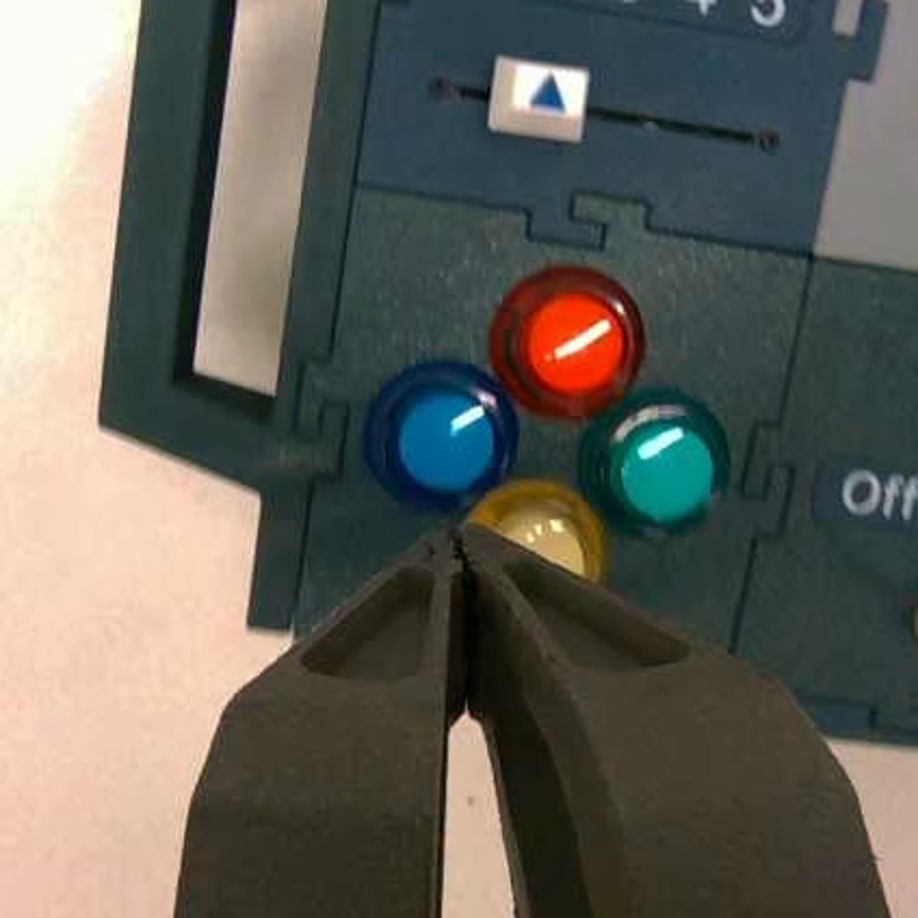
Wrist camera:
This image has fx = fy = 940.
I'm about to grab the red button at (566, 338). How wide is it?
31 mm.
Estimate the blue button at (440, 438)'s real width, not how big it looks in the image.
32 mm.
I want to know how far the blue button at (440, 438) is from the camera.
195 mm.
